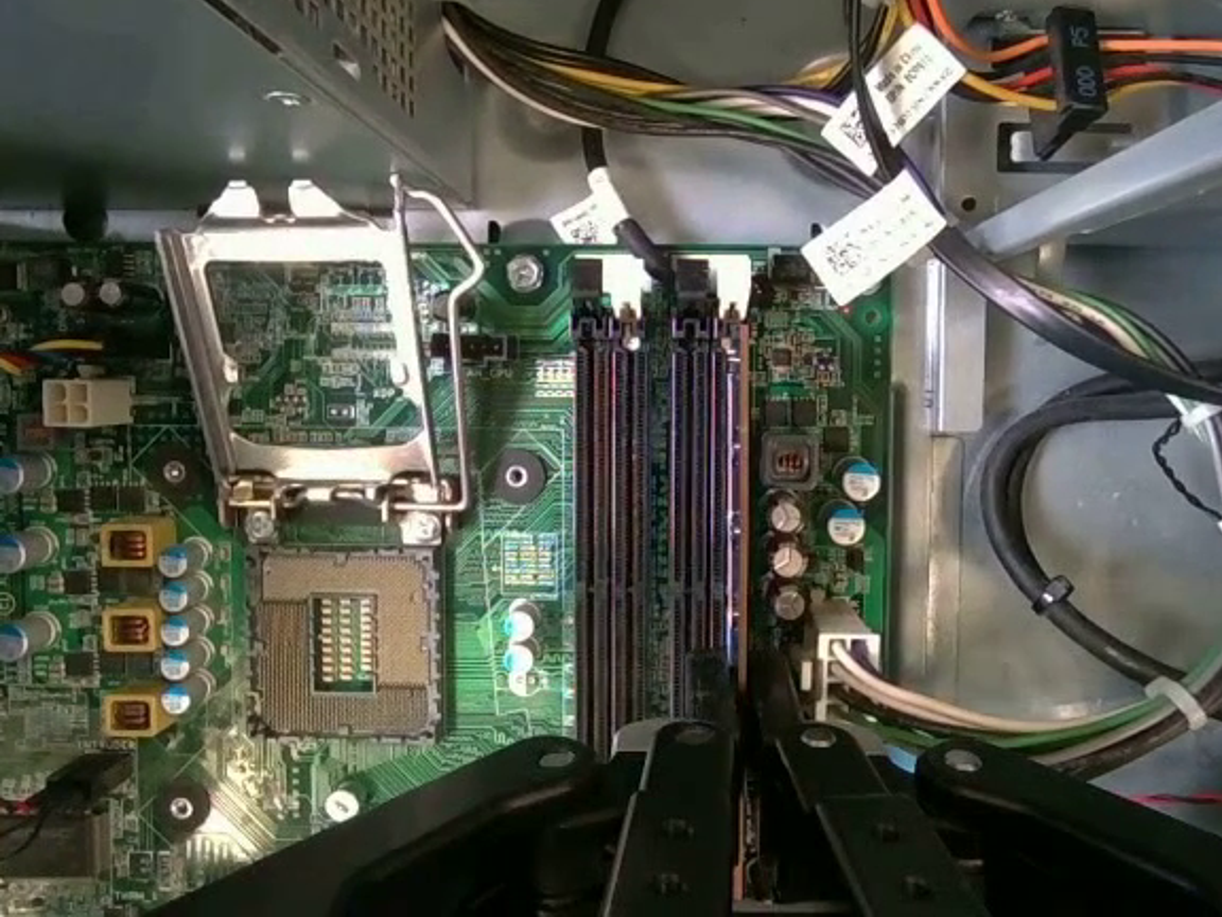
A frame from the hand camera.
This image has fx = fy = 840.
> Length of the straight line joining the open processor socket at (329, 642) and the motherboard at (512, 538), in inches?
Looks like 1.8 inches.
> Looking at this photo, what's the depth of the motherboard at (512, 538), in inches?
I'd estimate 7.2 inches.
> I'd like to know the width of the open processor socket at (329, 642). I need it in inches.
It measures about 1.6 inches.
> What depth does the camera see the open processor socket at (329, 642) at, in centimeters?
It's roughly 18.2 centimeters from the lens.
